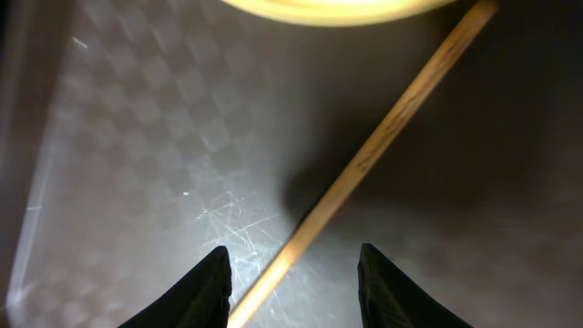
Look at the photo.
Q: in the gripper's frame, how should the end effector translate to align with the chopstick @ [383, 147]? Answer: 3.7 centimeters right, then 2.8 centimeters up
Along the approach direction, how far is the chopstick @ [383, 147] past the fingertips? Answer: 3.7 centimeters
